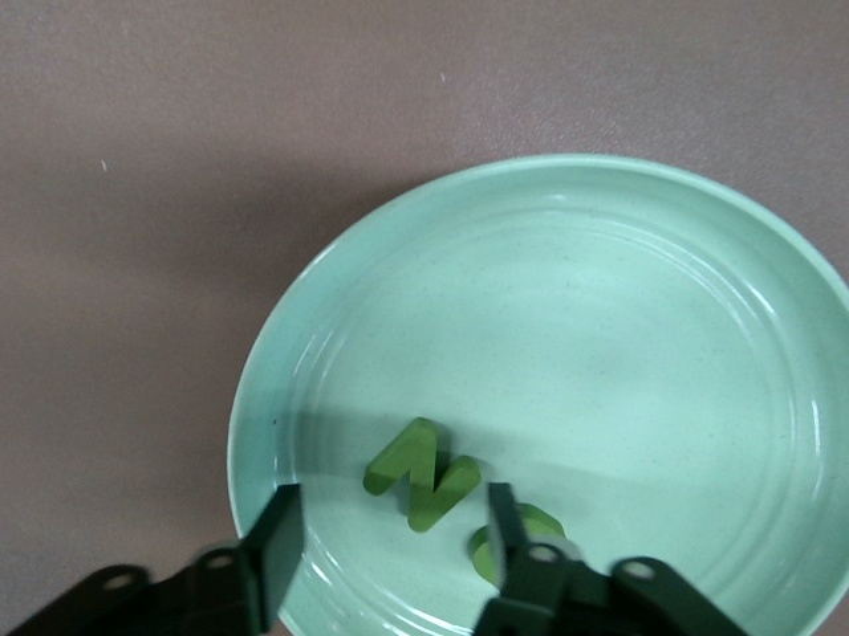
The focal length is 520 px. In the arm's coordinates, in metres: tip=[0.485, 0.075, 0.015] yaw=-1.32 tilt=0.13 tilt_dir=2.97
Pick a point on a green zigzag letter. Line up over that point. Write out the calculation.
Green zigzag letter: pixel (423, 473)
Spot straight below the gripper: (396, 491)
Gap right in the image ≈ 0.009 m
Gap up in the image ≈ 0.006 m
Image right, in the arm's axes = (cos(yaw), sin(yaw)) = (cos(-1.32), sin(-1.32)) = (0.248, -0.969)
Image up, in the arm's axes = (-sin(yaw), cos(yaw)) = (0.969, 0.248)
Move = gap right * image right + gap up * image up = 0.009 * (0.248, -0.969) + 0.006 * (0.969, 0.248) = (0.008, -0.007) m
New position = tip + move = (0.485, 0.075) + (0.008, -0.007) = (0.493, 0.068) m
Distance to move = sqrt(0.008^2 + (-0.007)^2) = 0.011 m
Lined up already (within 0.02 m)? 0.011 < 0.02, so yes
